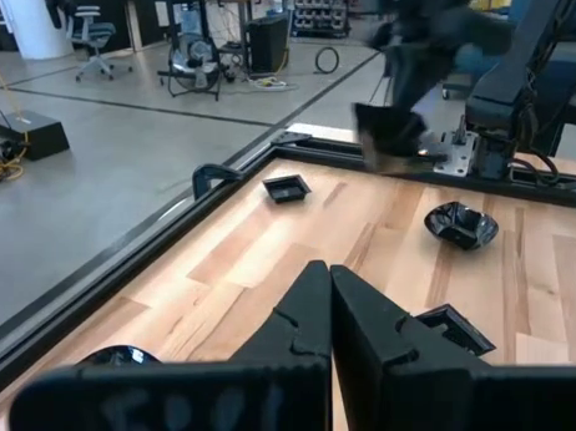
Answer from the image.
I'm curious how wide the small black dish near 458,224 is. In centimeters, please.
7.9cm

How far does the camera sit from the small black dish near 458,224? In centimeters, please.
50.4cm

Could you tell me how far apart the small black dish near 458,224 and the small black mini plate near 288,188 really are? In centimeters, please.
24.9cm

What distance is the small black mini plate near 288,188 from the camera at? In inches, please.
24.4in

